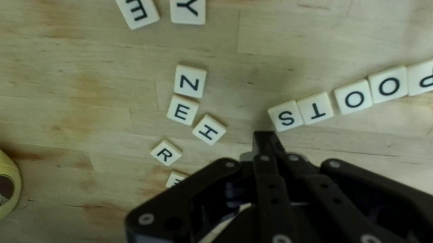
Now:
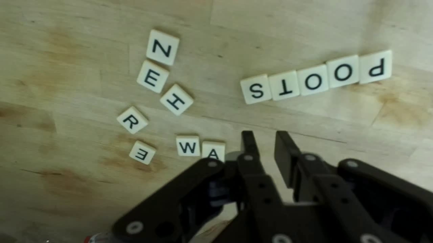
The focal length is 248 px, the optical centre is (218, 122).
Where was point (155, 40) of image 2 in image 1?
[182, 76]
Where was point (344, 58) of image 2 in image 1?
[389, 71]
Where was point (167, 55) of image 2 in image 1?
[195, 88]
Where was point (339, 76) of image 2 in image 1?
[385, 91]
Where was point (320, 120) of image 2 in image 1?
[366, 136]
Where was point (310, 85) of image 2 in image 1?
[350, 103]
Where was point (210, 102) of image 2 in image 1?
[243, 128]
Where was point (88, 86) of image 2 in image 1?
[119, 124]
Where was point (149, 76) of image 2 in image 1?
[178, 110]
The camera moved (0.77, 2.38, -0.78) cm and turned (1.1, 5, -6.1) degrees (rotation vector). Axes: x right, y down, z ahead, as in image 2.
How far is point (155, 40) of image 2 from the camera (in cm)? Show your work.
Same point in image 1: (182, 76)
Lens distortion: small
Corrected for the turn = (182, 76) rotated by (-1.1, -5, 6.1) degrees = (165, 75)
Disparity in y = 75 - 40 = 35 px
Pixels from centre = 75 - 122 = -47 px
Depth = (focal length * move down - pixels from centre * move ahead) / disparity = (248 * 2.38 - (-47) * (-0.78)) / 35 = (590.24 - 36.66) / 35 = 553.58 / 35 = 15.8 cm
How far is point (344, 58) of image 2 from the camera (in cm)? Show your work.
Same point in image 1: (389, 71)
Lens distortion: small
Corrected for the turn = (389, 71) rotated by (-1.1, -5, 6.1) degrees = (362, 95)
Disparity in y = 95 - 58 = 37 px
Pixels from centre = 95 - 122 = -27 px
Depth = (focal length * move down - pixels from centre * move ahead) / disparity = (248 * 2.38 - (-27) * (-0.78)) / 37 = (590.24 - 21.06) / 37 = 569.18 / 37 = 15.4 cm
